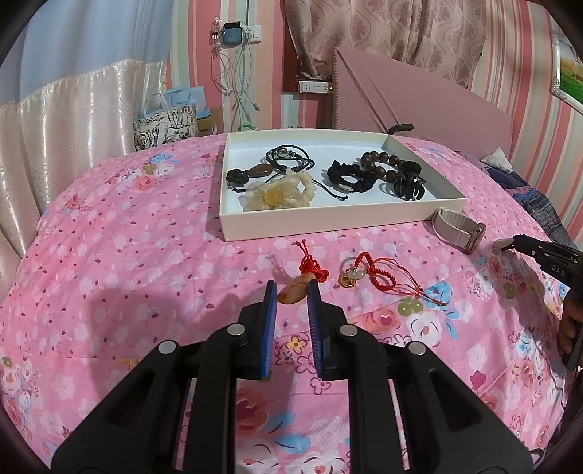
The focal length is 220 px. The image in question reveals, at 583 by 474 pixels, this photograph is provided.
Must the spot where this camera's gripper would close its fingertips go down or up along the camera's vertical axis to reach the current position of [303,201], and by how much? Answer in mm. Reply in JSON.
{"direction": "up", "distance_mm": 70}

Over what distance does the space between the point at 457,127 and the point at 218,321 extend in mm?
1703

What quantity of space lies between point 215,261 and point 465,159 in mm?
695

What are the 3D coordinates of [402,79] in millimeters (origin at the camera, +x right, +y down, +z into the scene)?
(597, -826, 898)

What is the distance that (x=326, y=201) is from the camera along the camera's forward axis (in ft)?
0.90

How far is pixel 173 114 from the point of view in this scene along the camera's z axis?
0.57 m

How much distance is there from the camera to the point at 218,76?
0.82m

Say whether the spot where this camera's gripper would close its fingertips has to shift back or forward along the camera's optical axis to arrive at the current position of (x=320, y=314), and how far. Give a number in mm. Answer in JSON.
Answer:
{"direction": "back", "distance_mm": 43}

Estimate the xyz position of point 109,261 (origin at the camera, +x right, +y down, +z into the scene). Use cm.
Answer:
(-18.6, 2.9, 17.4)

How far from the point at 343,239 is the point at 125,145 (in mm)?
583

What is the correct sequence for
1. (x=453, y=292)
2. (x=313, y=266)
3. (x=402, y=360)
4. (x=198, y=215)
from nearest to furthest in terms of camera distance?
(x=402, y=360) → (x=313, y=266) → (x=453, y=292) → (x=198, y=215)

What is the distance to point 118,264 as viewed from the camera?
0.583ft

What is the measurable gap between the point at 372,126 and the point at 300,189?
3.139ft

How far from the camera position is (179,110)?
0.57 meters

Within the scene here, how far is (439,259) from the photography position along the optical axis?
0.687ft

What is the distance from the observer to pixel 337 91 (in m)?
0.88

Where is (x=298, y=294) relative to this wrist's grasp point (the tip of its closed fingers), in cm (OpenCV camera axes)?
(0.4, 0.2, 0.1)

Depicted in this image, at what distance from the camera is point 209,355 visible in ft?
0.20

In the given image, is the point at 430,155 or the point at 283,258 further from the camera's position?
the point at 430,155

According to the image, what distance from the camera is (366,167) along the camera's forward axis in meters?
0.34

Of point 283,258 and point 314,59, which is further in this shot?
point 314,59

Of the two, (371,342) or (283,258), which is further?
(283,258)

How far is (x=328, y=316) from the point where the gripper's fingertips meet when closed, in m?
0.05

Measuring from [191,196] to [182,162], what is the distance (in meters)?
0.11

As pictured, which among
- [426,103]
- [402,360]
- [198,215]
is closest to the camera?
[402,360]

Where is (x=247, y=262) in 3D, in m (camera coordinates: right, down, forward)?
(-0.040, 0.026, 0.200)

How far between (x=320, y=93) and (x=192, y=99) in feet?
2.03
